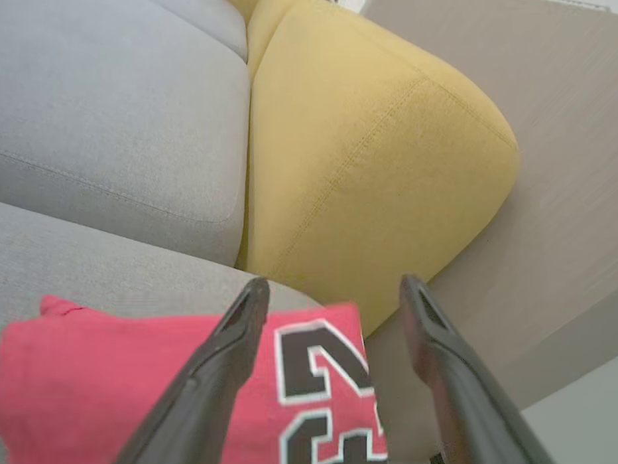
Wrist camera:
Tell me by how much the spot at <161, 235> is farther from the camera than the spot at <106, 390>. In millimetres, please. 301 mm
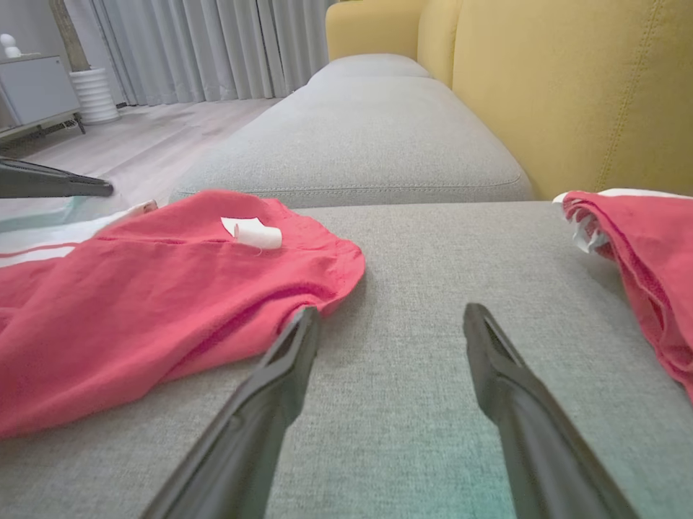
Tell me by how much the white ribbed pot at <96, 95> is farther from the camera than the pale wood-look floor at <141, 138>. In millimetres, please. 424 mm
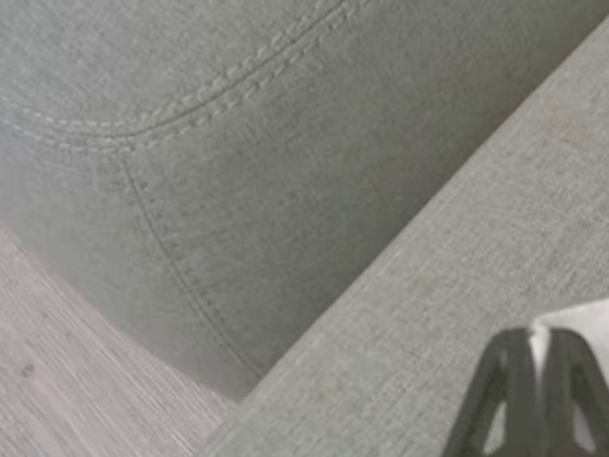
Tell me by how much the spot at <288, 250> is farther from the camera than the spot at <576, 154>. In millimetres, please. 130 mm
